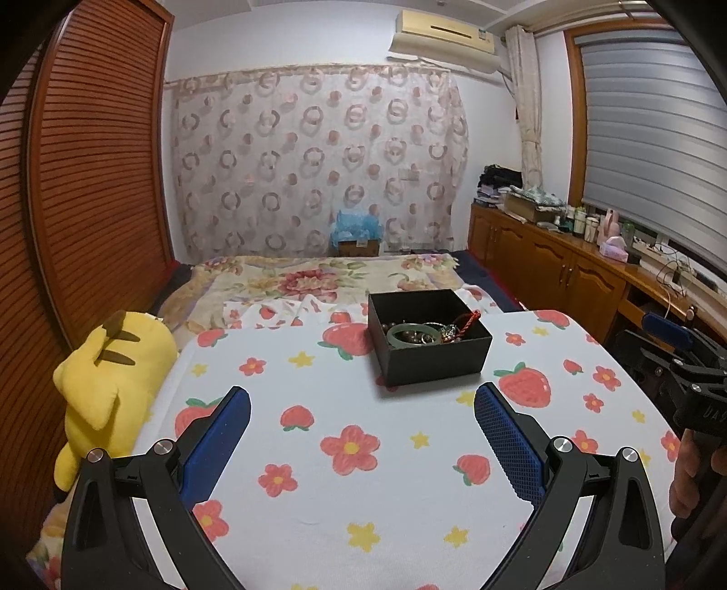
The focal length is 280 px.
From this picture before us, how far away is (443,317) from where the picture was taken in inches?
16.54

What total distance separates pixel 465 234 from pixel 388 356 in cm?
229.0

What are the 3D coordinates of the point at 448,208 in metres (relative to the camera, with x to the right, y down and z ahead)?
(0.694, -0.814, 2.103)

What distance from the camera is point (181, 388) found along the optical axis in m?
0.293

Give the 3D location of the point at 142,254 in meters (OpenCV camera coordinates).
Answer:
(-0.878, -0.217, 0.840)

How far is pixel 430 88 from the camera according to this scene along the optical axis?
1.621 meters

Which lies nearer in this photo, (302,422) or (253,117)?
(302,422)

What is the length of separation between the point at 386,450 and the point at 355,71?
7.482 ft

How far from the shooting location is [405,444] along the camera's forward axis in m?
0.247

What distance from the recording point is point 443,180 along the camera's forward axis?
199.7 cm

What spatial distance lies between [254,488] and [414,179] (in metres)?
2.193

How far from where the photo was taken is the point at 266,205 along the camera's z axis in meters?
1.919

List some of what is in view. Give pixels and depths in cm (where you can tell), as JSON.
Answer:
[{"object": "bed", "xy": [318, 277], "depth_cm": 126.9}, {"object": "white cloth", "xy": [354, 477], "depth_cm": 21.6}, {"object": "pale green bangle", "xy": [411, 334]}, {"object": "curtain", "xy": [318, 159], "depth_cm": 183.0}, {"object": "table", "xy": [363, 499], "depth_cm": 19.7}, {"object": "yellow plush toy", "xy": [110, 385]}]

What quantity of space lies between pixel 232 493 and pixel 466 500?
207 mm

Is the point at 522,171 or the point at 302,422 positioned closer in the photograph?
the point at 302,422

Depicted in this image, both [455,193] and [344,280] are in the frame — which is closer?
[344,280]

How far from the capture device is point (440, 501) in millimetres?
191

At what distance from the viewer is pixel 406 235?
2.197m
